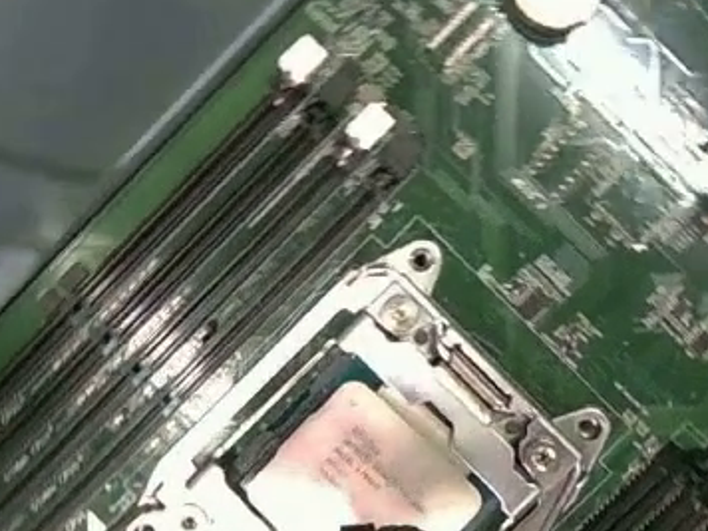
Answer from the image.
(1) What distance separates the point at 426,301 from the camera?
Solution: 0.183 m.
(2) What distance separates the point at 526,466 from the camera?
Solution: 0.182 m.
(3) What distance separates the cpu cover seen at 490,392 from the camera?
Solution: 0.182 m.
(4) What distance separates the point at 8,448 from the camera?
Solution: 0.190 m.
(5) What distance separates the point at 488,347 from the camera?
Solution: 0.188 m.
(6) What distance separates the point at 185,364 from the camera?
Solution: 0.188 m.
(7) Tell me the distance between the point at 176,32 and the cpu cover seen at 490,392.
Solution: 0.104 m.
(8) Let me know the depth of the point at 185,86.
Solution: 0.177 m.
